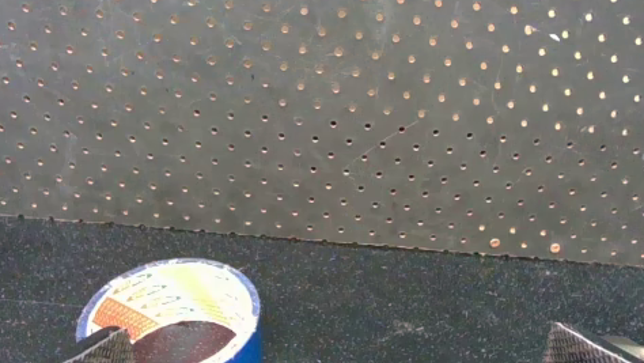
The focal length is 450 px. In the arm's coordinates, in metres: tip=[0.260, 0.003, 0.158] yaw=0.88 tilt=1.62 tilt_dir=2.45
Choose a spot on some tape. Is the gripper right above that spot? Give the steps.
Tape: pixel (180, 344)
Spot straight below the gripper: below the image
Error right in the image ≈ -0.100 m
Error up in the image ≈ 0.116 m
Image right, in the arm's axes = (cos(yaw), sin(yaw)) = (cos(0.88), sin(0.88)) = (0.637, 0.771)
Image up, in the arm's axes = (-sin(yaw), cos(yaw)) = (-0.771, 0.637)
Move = error right × image right + error up × image up = -0.100 × (0.637, 0.771) + 0.116 × (-0.771, 0.637) = (-0.153, -0.003) m
New position = tip + move = (0.260, 0.003) + (-0.153, -0.003) = (0.107, 0.000) m
Distance to move = √((-0.153)² + (-0.003)²) = 0.153 m
Lined up (within 0.02 m)? 0.153 ≥ 0.02, so no
